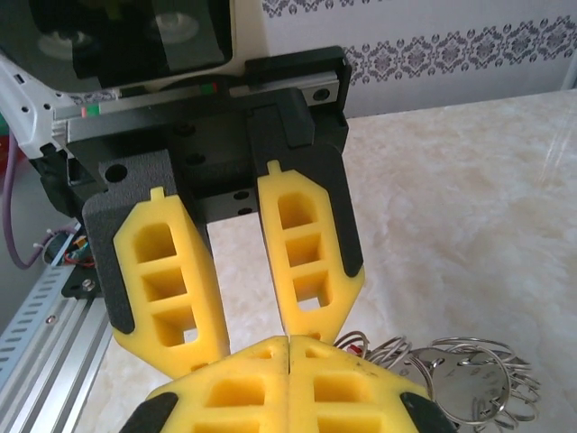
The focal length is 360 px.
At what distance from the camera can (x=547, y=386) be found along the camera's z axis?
269mm

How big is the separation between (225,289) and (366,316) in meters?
0.151

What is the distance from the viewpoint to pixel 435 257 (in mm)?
377

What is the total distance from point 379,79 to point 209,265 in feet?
2.054

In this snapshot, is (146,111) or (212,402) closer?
(212,402)

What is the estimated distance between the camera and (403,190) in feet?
1.531

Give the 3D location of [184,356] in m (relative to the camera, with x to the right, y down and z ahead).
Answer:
(-0.028, 0.037, 0.096)

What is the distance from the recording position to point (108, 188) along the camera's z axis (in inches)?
4.00

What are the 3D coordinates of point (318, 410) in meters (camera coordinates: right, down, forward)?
(0.005, 0.031, 0.058)

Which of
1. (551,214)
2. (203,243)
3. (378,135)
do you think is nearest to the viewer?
(203,243)

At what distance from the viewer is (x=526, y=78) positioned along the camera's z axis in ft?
2.150

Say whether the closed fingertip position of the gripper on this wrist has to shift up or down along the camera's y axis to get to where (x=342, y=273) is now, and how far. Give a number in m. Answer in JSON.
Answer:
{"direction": "up", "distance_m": 0.020}

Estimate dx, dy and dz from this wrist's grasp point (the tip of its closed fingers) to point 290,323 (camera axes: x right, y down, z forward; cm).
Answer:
(0.0, -0.6, 0.6)

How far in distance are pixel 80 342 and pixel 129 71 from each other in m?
0.362

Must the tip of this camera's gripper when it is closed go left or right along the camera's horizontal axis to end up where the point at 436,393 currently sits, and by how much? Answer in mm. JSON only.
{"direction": "right", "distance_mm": 109}

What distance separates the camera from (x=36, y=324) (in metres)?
0.383

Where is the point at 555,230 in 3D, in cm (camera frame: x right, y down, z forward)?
(29.0, 1.1, 38.1)

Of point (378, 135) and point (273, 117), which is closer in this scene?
point (273, 117)

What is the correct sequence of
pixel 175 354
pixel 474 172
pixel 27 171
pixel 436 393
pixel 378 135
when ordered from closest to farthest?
pixel 175 354
pixel 436 393
pixel 474 172
pixel 378 135
pixel 27 171

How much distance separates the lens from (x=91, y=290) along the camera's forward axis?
1.305ft

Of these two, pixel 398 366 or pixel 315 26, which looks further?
pixel 315 26

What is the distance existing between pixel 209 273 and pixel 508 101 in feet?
2.200

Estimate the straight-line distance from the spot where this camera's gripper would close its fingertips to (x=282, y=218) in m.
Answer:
0.039

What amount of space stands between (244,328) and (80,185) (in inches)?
9.78

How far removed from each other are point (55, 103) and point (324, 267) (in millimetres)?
363

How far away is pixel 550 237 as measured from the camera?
0.375 meters

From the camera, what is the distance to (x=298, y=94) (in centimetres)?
11.1
